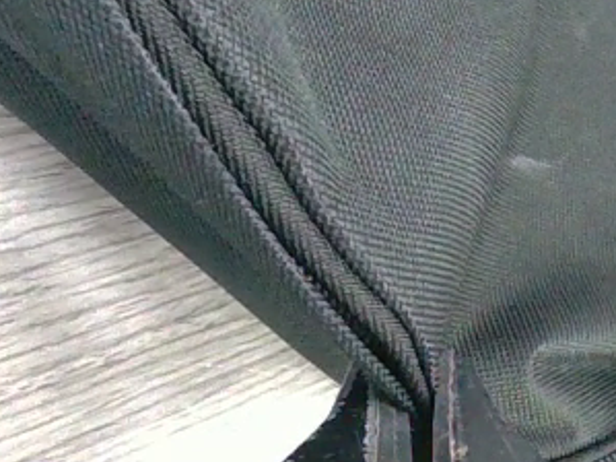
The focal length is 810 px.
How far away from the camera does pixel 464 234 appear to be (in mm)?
151

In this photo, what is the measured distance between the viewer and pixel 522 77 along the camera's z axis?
16.6 centimetres

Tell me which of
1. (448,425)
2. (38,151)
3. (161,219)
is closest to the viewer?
(448,425)

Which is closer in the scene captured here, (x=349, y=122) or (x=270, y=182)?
(x=270, y=182)

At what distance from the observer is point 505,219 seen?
6.37 inches

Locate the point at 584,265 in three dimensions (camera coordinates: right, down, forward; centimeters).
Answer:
(6.0, 0.7, 17.0)

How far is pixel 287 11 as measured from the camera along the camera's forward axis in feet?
0.448

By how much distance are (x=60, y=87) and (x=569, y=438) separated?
0.382 feet

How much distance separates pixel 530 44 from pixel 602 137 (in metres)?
0.029

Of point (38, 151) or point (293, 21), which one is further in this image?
point (38, 151)

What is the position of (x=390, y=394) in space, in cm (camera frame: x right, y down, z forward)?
(1.2, 2.4, 11.6)

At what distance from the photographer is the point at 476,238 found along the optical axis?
15.5 centimetres

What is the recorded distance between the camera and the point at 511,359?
0.155 meters

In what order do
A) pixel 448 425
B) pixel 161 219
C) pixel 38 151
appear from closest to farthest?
pixel 448 425 < pixel 161 219 < pixel 38 151

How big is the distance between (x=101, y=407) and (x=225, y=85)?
88mm

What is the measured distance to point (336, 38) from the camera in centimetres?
14.3

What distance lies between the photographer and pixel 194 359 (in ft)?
0.594

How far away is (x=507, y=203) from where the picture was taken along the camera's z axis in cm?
16.3

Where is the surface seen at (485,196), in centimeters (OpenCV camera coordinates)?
(3.5, -0.7, 15.8)

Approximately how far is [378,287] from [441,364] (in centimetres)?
2.0

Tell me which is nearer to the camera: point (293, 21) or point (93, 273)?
point (293, 21)

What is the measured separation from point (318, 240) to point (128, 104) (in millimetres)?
31

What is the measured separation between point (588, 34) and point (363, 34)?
62mm
